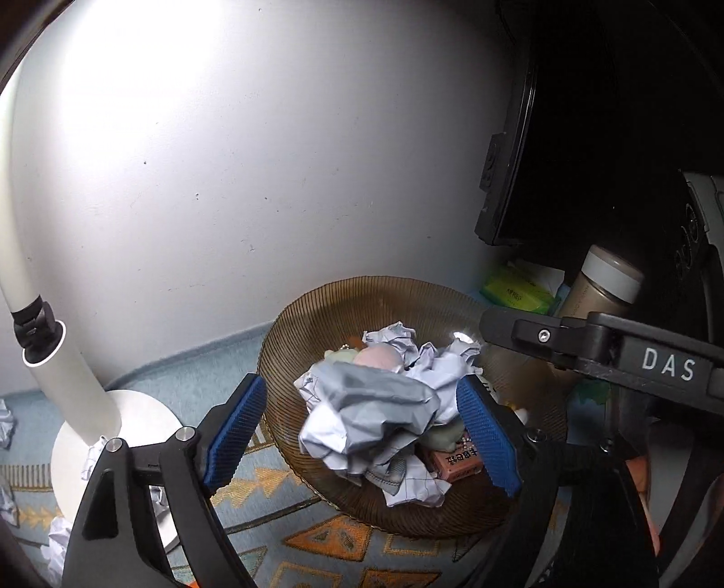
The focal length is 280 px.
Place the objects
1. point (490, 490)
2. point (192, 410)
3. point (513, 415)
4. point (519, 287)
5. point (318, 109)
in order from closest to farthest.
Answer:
1. point (513, 415)
2. point (490, 490)
3. point (318, 109)
4. point (192, 410)
5. point (519, 287)

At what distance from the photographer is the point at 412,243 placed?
13.09 inches

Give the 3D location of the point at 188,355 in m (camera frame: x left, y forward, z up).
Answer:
(0.170, 0.236, -0.053)

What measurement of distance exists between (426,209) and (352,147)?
12.9cm

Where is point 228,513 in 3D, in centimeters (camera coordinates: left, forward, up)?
(9.6, 14.4, -15.6)

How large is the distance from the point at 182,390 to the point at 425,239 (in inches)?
12.90

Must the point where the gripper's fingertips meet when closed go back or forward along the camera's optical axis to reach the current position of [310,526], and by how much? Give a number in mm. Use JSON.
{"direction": "forward", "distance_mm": 21}

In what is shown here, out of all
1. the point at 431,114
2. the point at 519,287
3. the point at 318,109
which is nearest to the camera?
the point at 318,109

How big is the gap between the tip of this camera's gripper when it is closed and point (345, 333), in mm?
175

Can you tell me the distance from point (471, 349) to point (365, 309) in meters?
0.13

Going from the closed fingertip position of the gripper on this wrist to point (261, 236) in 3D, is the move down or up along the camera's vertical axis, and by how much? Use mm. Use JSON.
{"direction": "up", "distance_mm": 91}

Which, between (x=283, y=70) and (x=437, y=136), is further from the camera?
(x=437, y=136)

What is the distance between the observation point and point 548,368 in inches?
8.96

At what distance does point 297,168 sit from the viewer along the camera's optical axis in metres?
0.21

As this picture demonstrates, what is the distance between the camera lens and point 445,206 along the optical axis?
0.33m

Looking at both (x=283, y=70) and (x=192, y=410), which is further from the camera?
(x=192, y=410)

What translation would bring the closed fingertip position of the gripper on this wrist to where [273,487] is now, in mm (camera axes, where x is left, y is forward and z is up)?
(65, 41, -108)

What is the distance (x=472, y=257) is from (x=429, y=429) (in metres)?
0.33

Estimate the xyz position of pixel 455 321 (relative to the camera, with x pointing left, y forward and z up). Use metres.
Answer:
(-0.115, 0.316, -0.023)

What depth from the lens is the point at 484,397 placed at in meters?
0.09

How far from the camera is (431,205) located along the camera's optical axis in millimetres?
314

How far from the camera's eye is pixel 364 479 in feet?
0.50

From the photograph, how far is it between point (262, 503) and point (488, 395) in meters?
0.18

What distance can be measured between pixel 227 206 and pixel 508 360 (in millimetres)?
312

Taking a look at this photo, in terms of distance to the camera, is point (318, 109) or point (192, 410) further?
point (192, 410)

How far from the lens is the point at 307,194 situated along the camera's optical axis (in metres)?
0.23

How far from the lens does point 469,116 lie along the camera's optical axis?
0.26m
